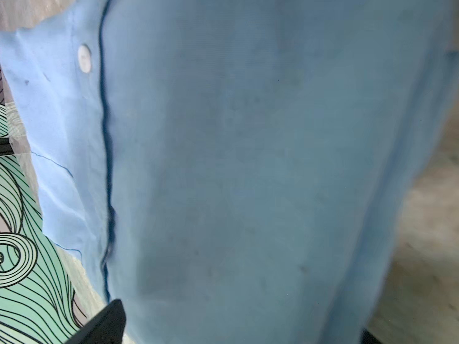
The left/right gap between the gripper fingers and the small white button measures 0.064 metres left.
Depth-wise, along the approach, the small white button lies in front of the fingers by 0.055 metres.
